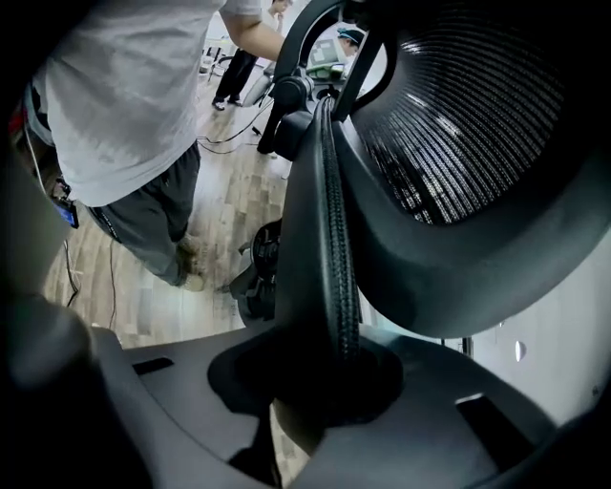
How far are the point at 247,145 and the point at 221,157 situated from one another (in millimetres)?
419

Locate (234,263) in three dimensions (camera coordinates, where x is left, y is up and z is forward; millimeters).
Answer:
(554, -133, 1018)

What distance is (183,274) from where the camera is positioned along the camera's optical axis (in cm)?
78.6

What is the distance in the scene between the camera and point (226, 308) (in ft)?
2.88

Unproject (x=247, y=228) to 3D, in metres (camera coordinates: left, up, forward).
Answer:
(0.510, 0.143, 1.169)

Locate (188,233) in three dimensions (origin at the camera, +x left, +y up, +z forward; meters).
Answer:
(0.849, 0.086, 0.856)

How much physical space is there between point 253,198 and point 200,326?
1.15 meters

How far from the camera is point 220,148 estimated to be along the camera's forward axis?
1.29 metres

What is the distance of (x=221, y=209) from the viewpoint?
1098 millimetres

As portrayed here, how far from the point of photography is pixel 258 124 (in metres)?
1.78

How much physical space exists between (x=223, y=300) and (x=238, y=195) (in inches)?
36.17

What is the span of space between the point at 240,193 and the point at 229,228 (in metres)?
0.39

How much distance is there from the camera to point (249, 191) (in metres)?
1.31

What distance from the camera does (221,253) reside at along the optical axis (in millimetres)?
987

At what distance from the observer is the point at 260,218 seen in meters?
1.27

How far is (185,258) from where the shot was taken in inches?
33.00

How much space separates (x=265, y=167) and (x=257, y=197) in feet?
1.58
